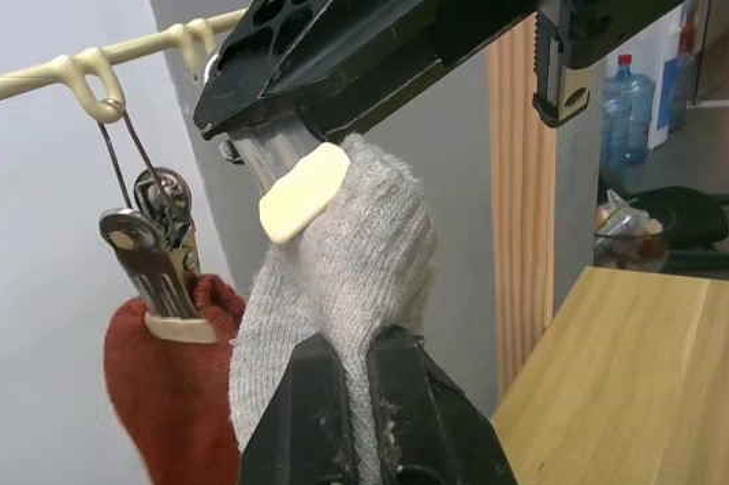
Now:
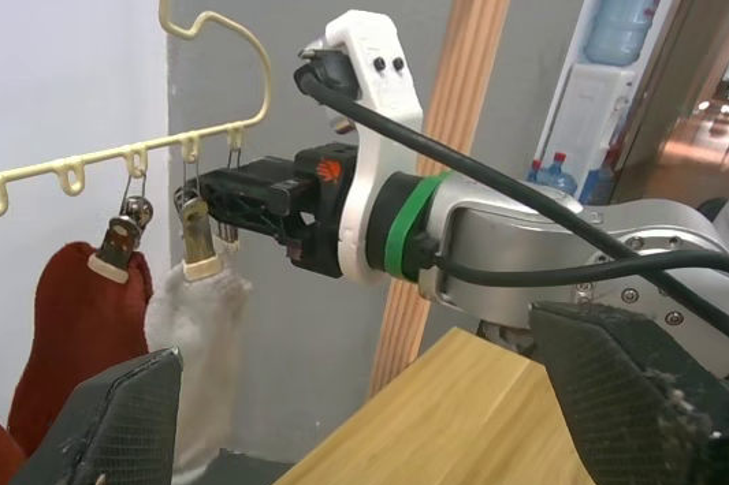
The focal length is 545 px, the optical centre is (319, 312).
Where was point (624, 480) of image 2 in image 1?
on the gripper
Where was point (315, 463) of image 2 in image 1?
out of view
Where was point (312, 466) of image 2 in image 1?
out of view
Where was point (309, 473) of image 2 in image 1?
out of view
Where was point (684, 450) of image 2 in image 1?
on the gripper
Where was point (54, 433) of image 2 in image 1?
on the gripper
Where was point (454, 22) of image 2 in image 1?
out of view
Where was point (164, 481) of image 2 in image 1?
on the gripper
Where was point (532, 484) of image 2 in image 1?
out of view
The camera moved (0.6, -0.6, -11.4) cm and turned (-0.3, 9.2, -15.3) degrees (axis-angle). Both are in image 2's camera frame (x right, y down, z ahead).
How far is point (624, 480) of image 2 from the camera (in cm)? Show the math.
Match in image 1: it moves with the camera, so can't triangulate
Depth ~ 7.7 cm
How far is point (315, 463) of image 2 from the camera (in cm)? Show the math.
Match in image 1: out of view, so can't triangulate
Depth ~ 41.4 cm
